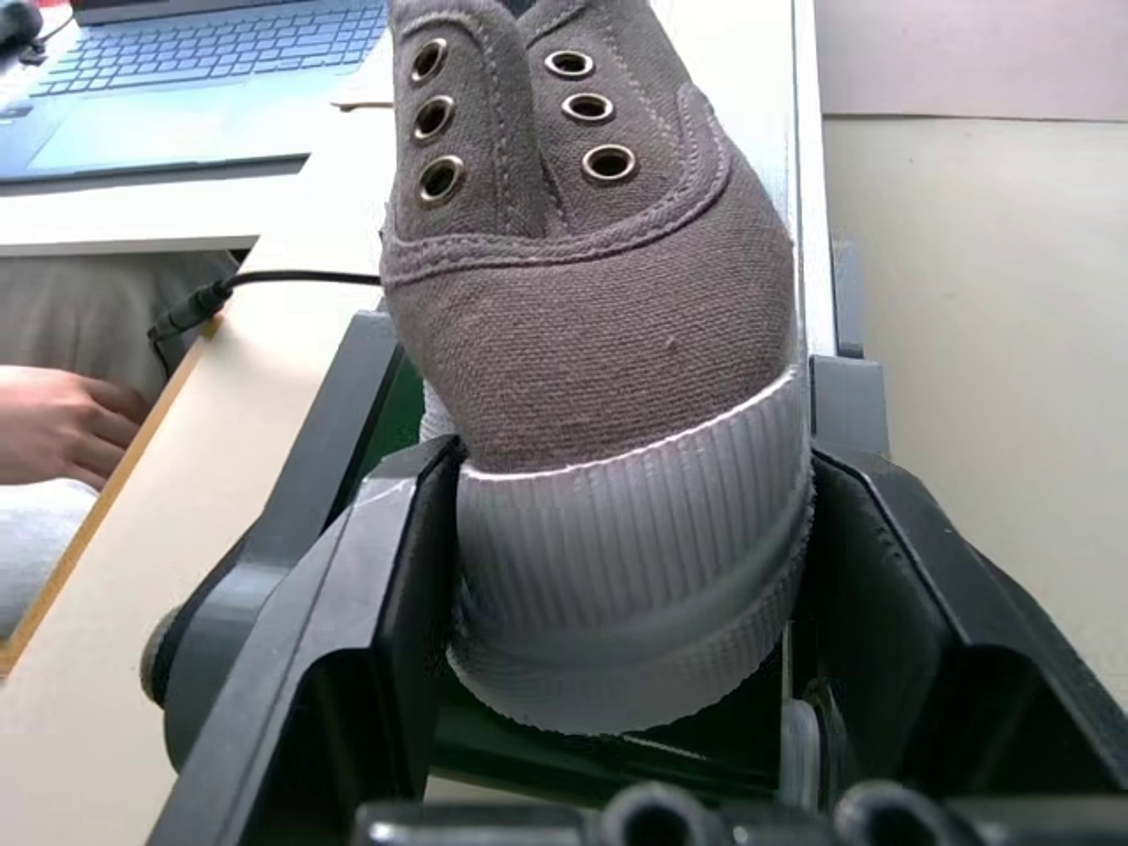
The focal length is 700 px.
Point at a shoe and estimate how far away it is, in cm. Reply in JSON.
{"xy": [600, 353], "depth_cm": 7.7}
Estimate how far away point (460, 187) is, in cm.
8.9
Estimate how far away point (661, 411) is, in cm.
7.4
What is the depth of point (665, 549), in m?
0.07
